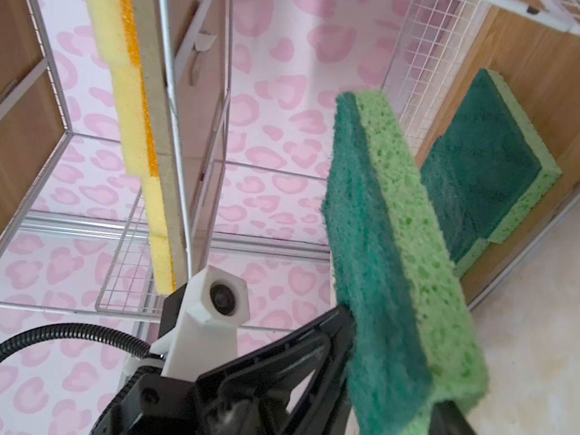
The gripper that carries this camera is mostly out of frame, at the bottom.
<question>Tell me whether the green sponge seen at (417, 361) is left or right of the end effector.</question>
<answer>right</answer>
